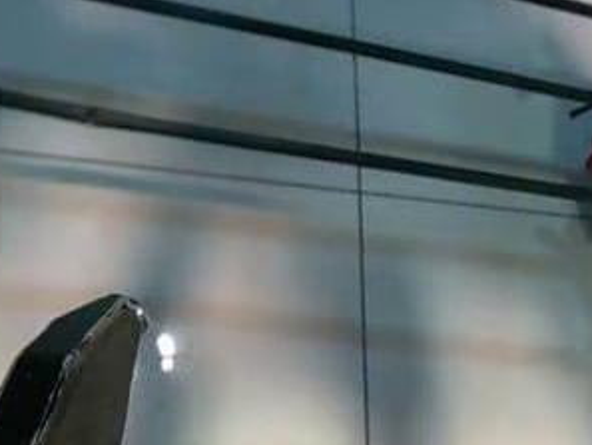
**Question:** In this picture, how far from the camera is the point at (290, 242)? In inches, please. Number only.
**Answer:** 29.9

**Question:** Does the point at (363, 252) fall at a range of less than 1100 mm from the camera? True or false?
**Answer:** True

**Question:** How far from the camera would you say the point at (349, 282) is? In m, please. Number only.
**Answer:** 0.767

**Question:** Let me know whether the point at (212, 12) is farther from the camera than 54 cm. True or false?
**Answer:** True

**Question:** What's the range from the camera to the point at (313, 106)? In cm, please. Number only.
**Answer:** 79.9

